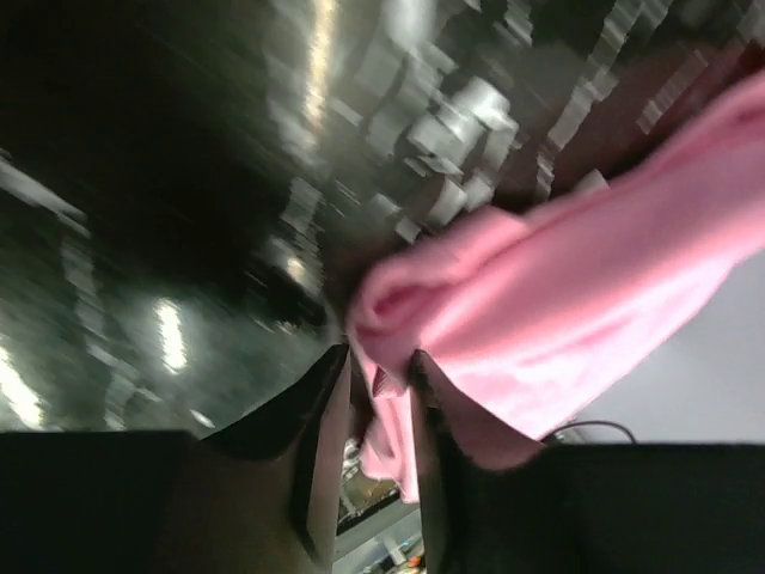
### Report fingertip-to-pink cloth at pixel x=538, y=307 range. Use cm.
5.4 centimetres

